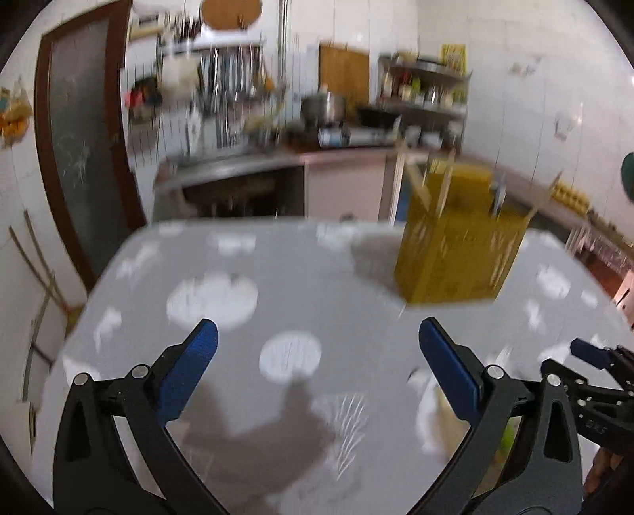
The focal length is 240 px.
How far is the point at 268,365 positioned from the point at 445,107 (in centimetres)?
199.5

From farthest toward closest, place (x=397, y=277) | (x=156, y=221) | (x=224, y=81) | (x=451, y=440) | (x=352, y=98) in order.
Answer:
(x=352, y=98) > (x=156, y=221) > (x=224, y=81) > (x=397, y=277) > (x=451, y=440)

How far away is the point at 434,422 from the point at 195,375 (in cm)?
20.5

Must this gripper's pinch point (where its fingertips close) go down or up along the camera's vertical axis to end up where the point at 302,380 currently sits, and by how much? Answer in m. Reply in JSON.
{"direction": "down", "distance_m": 0.085}

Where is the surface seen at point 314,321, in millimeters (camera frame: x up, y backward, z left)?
(-77, -269, 3)

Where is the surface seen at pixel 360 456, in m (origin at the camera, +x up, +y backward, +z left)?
(-0.165, -0.144, -0.035)

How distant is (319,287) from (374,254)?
0.114 m

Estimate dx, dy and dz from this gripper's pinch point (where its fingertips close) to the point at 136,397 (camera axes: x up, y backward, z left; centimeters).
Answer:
(-0.9, 8.2, 5.4)

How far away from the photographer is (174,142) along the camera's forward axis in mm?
1096

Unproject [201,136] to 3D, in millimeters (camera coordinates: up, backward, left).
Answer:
(630, -1122, 631)

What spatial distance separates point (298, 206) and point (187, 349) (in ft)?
3.627

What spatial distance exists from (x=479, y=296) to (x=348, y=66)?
1.736 m

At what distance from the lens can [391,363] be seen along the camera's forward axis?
223 millimetres

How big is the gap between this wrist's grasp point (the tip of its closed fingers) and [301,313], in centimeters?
15.1

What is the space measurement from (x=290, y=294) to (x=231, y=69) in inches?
52.36

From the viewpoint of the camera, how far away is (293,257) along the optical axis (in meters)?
0.364

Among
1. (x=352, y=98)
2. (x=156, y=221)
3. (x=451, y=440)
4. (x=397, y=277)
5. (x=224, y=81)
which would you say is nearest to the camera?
(x=451, y=440)

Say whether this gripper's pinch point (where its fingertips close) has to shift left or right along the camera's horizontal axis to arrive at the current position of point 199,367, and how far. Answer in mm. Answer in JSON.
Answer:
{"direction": "left", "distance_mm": 48}

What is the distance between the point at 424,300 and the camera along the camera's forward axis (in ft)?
0.921

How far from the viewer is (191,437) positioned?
5.65 inches

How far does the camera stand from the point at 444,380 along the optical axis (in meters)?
0.078

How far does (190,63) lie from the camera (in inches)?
31.73

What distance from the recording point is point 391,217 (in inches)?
57.90

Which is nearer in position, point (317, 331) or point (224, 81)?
point (317, 331)

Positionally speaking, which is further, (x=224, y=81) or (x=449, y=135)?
(x=449, y=135)

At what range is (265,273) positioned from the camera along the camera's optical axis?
33.3cm
